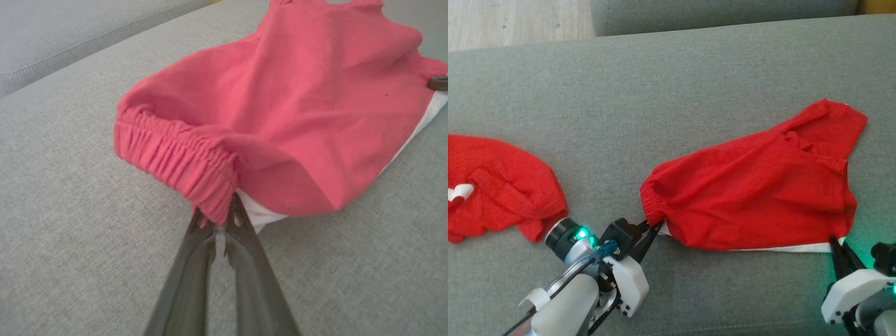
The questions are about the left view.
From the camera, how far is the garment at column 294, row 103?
144 millimeters
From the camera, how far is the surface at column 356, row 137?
145 millimeters
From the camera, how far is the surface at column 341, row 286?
112 millimeters
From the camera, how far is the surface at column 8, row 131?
196 millimeters
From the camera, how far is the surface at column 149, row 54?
263 millimeters
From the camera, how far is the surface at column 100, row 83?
231 millimeters
